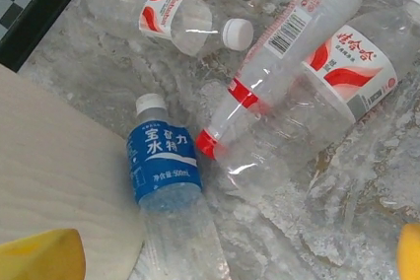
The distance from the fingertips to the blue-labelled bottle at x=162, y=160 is 0.25 metres.
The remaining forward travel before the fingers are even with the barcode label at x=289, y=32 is 0.26 metres.
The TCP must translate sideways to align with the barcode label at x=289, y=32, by 0.05 metres right.
